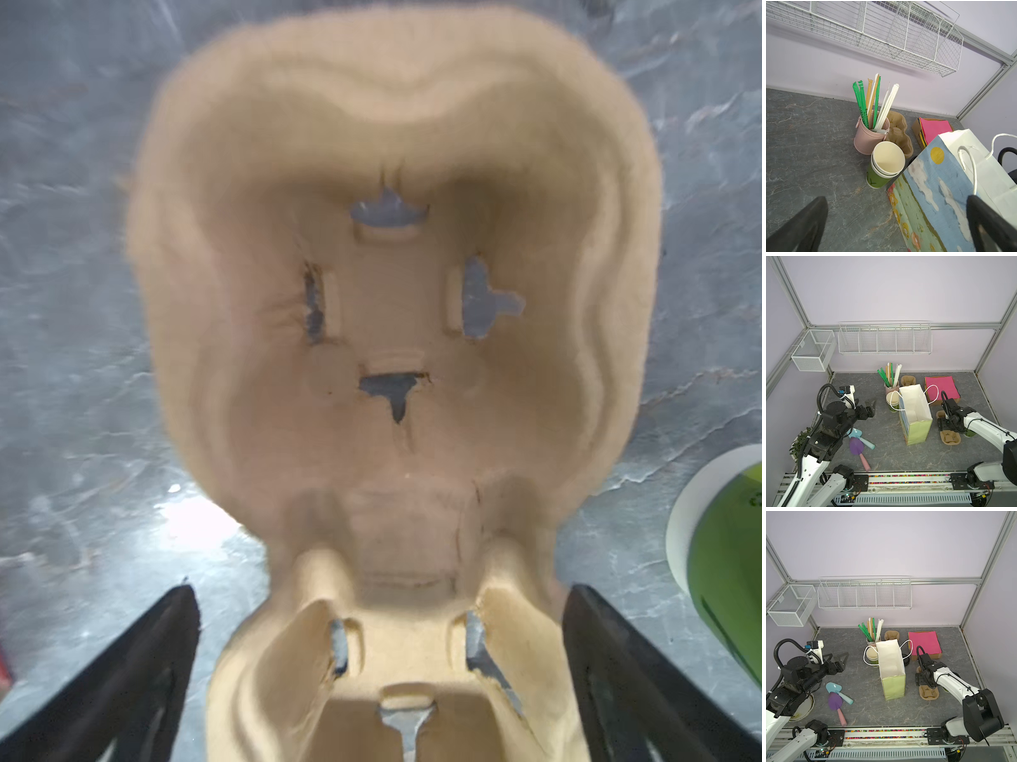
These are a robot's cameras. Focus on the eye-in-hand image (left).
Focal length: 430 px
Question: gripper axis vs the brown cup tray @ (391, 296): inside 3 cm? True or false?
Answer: false

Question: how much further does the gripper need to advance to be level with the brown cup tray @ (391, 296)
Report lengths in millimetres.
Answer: 60 mm

